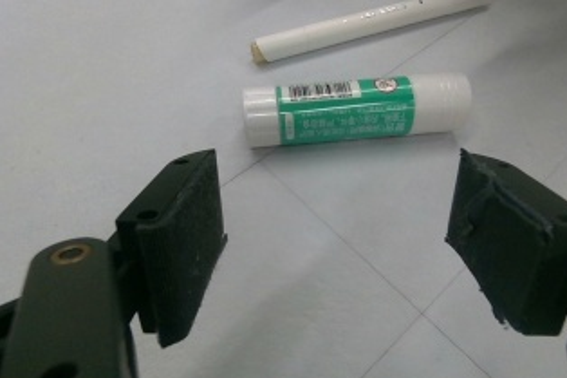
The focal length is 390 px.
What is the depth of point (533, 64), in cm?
21.0
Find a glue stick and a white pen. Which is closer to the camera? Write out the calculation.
Glue stick: at (416, 103), depth ~ 16.2 cm
White pen: at (286, 44), depth ~ 20.0 cm
Compare the depths: 16.2 < 20.0
Closer to the camera: glue stick
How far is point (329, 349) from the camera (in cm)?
13.4
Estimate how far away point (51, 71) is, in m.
0.199
